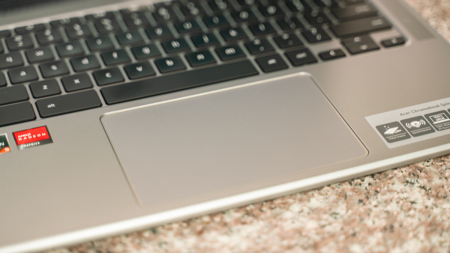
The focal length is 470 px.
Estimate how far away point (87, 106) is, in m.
0.263
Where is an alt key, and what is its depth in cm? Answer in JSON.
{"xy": [271, 63], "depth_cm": 29.2}
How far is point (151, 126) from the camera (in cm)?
25.4
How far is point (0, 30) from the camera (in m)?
0.306
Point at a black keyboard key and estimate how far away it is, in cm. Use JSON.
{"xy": [177, 83], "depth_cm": 27.9}
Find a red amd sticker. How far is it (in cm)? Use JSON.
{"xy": [32, 137], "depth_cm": 24.3}
